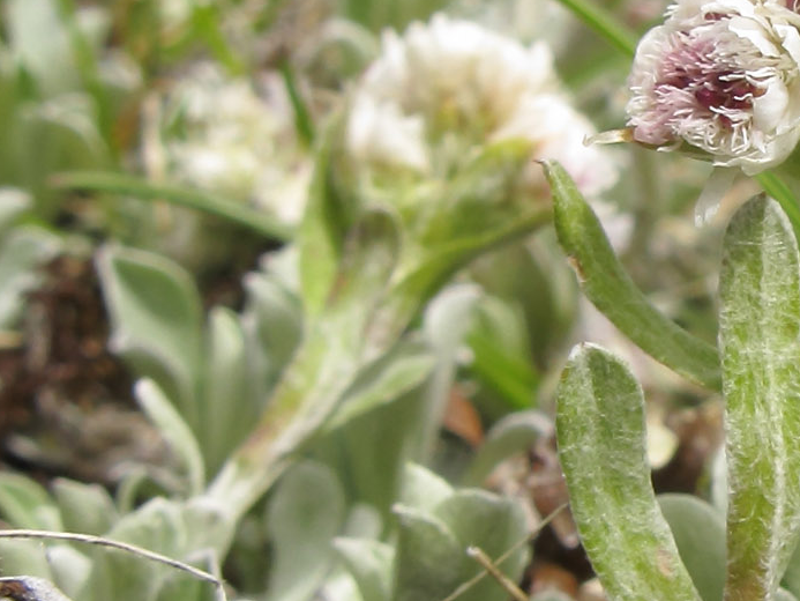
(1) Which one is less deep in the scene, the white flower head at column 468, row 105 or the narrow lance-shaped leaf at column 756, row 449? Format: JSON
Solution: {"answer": "narrow lance-shaped leaf"}
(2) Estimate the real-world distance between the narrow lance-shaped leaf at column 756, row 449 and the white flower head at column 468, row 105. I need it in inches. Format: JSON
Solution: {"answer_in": 2.1}
